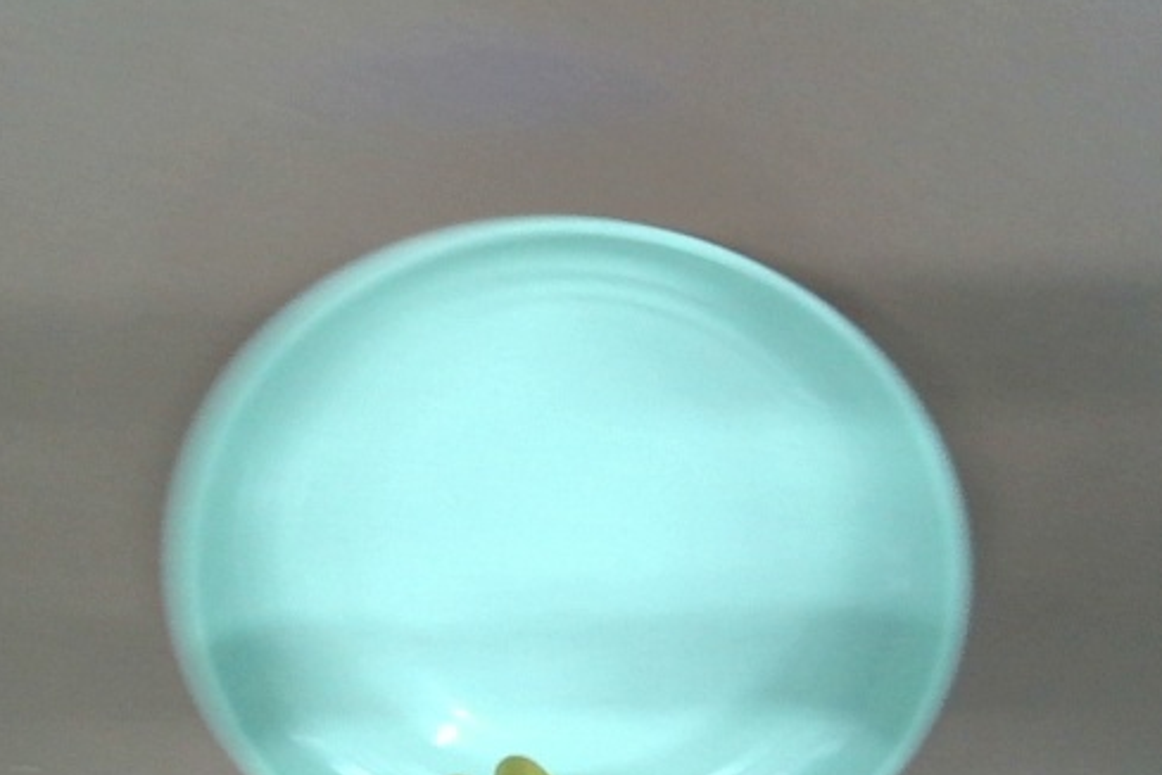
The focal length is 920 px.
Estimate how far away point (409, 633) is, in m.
0.260
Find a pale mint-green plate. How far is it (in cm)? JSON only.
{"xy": [569, 495], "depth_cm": 24.2}
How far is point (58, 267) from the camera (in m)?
0.226
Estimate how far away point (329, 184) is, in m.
0.216
